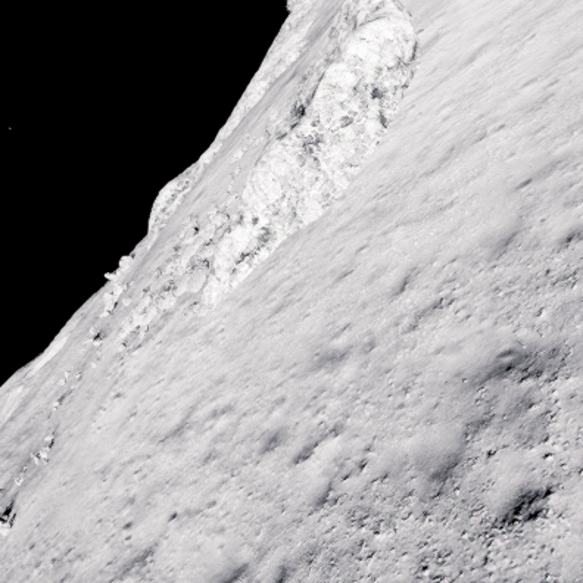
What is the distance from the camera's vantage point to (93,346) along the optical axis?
2596 cm

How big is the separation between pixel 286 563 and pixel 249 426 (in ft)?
11.2

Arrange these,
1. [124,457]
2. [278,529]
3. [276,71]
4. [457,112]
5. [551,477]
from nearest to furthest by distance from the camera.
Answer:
1. [551,477]
2. [278,529]
3. [457,112]
4. [124,457]
5. [276,71]

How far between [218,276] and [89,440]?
7.79 meters

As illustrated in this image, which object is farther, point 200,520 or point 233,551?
point 200,520

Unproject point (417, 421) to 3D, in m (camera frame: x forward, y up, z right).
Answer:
(7.47, -1.92, 1.88)

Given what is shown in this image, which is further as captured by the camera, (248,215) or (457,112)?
(248,215)

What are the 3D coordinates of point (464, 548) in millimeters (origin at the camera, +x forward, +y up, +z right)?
(5787, -2865, 1943)

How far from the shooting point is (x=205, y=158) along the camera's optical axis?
105ft

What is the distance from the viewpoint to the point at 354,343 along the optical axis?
982 cm

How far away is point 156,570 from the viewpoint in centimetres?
1010

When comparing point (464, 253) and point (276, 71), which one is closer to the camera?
point (464, 253)

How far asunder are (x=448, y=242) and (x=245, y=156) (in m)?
15.1

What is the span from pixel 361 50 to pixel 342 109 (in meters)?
1.87

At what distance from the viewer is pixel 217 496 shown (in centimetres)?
1010

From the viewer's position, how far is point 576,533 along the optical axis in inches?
198

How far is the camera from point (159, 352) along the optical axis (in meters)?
17.4

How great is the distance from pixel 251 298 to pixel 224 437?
15.5 ft

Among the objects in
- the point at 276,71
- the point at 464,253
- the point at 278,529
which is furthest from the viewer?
the point at 276,71

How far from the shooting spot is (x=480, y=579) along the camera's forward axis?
546 centimetres

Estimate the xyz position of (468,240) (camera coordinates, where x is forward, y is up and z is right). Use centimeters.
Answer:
(913, 103, 339)

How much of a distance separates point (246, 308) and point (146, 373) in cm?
524

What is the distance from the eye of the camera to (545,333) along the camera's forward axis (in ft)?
22.2
